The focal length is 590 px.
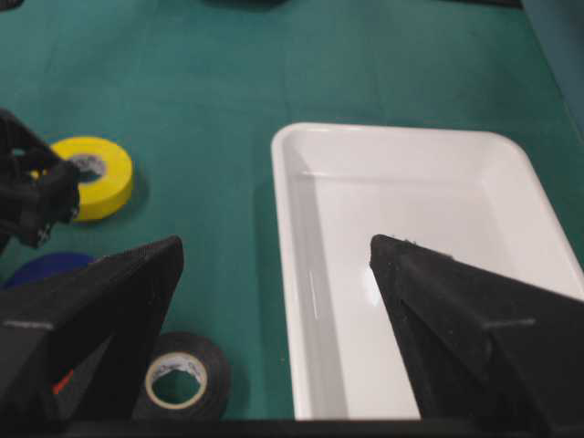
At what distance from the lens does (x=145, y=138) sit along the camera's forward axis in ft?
1.665

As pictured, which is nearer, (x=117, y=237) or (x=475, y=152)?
(x=117, y=237)

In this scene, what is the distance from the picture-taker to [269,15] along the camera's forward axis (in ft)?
2.153

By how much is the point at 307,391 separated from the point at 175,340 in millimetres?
91

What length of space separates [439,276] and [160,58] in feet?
1.712

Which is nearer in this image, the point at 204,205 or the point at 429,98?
the point at 204,205

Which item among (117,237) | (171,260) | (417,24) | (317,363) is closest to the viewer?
(171,260)

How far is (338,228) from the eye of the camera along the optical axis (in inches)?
18.63

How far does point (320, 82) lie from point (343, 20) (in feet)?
0.408

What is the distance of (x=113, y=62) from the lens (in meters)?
0.566

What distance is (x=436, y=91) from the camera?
0.614m

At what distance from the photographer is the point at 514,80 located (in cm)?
64.9

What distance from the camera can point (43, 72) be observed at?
54.3cm

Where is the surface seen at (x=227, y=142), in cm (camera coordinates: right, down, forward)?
(-5.4, -7.4, 51.9)

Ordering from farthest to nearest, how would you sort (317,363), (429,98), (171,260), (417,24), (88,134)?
(417,24)
(429,98)
(88,134)
(317,363)
(171,260)

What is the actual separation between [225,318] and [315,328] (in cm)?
6.2

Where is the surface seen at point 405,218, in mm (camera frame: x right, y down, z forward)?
(96, -7, 492)

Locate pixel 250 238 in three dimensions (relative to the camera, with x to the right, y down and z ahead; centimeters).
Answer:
(-3.0, 0.9, 45.4)

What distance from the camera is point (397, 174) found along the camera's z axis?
514 mm

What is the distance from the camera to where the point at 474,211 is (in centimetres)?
51.1

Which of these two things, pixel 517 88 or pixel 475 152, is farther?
pixel 517 88

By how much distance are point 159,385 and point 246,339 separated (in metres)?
0.064

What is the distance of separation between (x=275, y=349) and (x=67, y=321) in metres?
0.314
